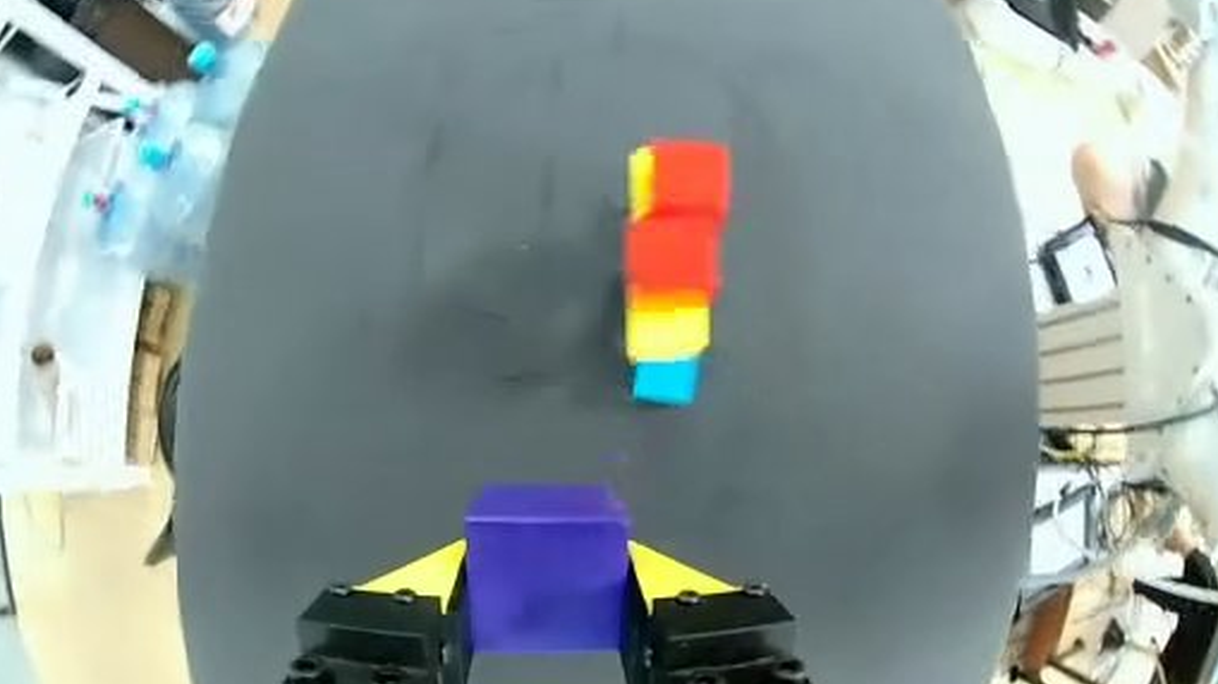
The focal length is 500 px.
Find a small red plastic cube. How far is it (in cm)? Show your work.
Location: (668, 249)
Edge pixels: (625, 259), (719, 259)
Apparent size = 719 - 625 = 94 px
Physical size ≈ 3.4 cm
Distance from the camera = focal length * physical size / apparent size = 500 * 3.4 / 94 = 18.1 cm
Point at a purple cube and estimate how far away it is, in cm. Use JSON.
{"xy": [546, 544], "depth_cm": 8.9}
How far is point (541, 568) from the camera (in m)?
0.09
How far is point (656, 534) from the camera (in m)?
0.28
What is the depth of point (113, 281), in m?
1.15
